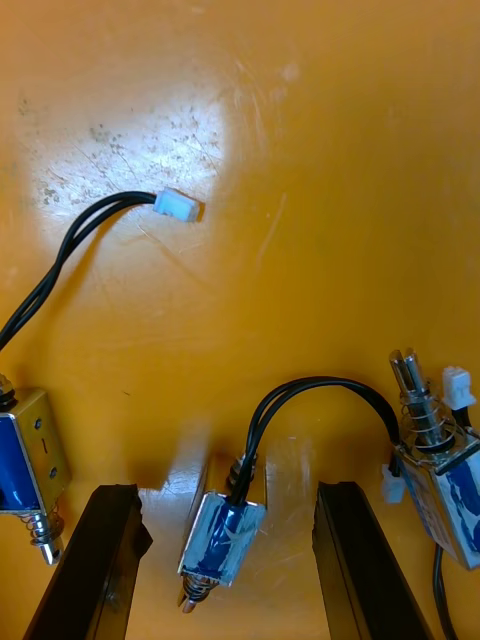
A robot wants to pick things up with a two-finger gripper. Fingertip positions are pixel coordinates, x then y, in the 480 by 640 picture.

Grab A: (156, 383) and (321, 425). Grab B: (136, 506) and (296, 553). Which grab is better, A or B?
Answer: B

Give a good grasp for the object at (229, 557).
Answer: [[154, 497], [286, 539]]

